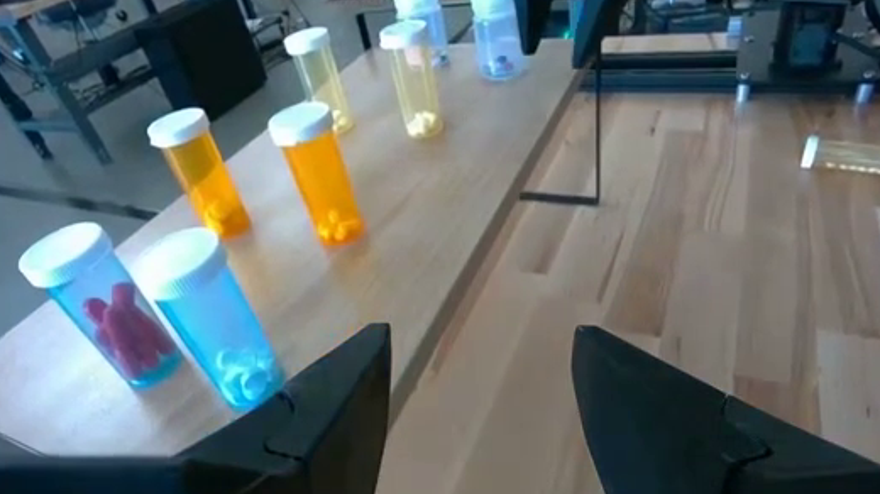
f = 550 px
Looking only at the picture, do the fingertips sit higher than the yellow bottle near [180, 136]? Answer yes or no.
no
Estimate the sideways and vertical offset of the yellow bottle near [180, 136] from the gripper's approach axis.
left by 13.2 cm, up by 2.2 cm
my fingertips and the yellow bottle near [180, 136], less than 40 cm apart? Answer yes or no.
yes
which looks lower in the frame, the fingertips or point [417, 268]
the fingertips
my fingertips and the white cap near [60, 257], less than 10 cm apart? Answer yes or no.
no
